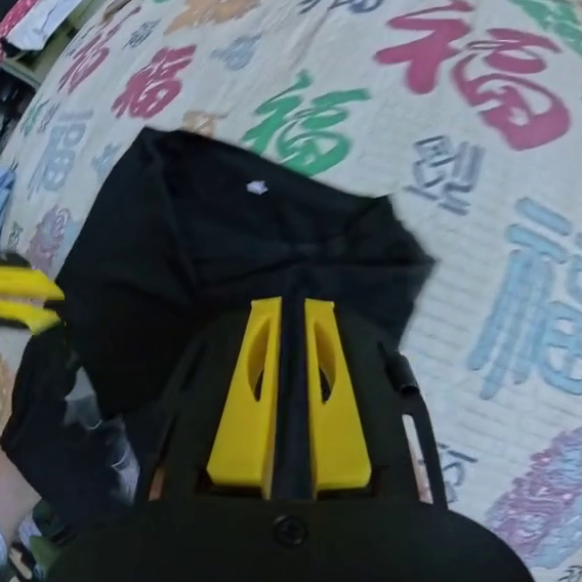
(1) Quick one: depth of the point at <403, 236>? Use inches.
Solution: About 7.6 inches.
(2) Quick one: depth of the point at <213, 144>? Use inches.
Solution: About 9.3 inches.
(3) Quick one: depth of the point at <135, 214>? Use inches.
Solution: About 10.0 inches.
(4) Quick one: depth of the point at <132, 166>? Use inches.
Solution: About 10.4 inches.
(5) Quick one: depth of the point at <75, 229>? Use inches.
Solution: About 11.5 inches.
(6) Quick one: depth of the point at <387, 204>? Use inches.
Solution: About 7.8 inches.
